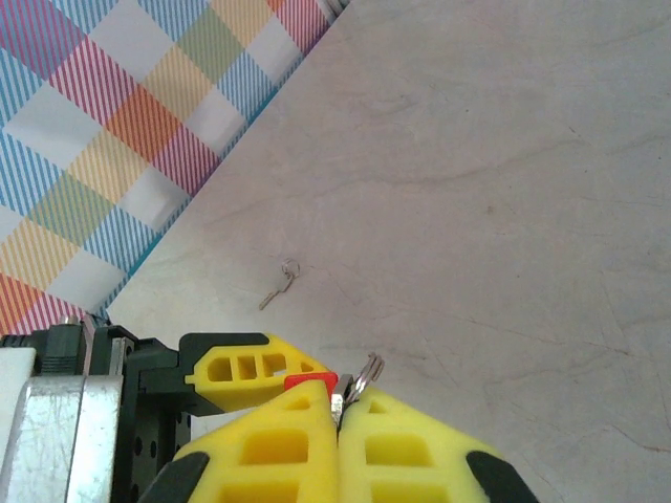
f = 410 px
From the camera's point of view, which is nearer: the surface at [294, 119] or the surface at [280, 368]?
the surface at [280, 368]
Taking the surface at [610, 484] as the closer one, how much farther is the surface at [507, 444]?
0.036m
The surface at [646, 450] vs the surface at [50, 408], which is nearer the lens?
the surface at [50, 408]
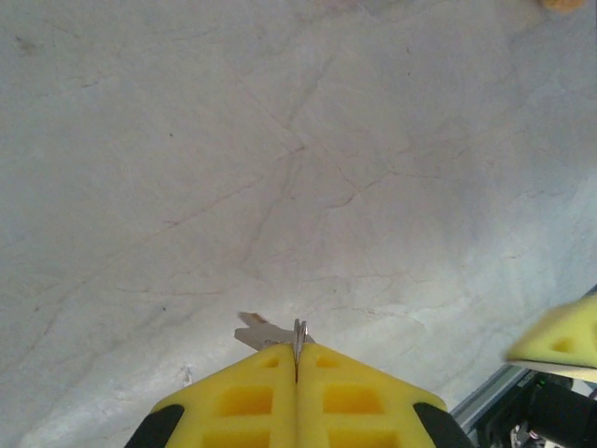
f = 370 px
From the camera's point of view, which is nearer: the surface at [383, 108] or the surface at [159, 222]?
the surface at [159, 222]
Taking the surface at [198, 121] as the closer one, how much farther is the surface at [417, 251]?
0.107m
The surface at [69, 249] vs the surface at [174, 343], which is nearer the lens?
the surface at [69, 249]
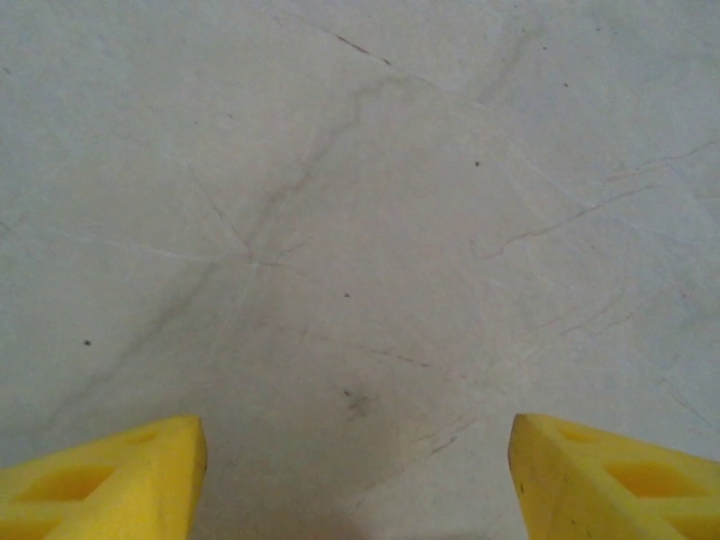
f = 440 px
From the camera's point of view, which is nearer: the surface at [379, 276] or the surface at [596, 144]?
the surface at [379, 276]
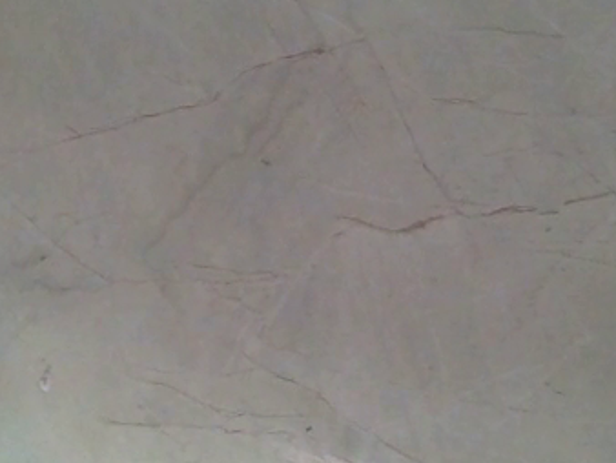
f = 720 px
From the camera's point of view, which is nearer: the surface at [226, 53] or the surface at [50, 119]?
the surface at [226, 53]
